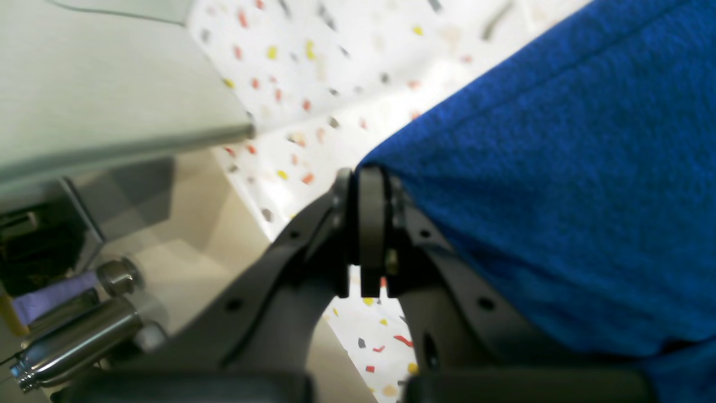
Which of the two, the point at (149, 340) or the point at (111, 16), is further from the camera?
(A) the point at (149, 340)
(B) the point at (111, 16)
A
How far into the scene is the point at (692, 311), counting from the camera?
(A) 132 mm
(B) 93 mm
A
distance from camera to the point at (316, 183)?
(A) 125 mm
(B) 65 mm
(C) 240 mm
C
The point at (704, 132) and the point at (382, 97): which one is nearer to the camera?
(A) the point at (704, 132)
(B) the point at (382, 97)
A
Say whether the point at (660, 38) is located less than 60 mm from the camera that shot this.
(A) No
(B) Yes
A
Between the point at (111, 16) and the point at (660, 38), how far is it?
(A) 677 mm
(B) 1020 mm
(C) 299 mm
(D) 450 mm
C
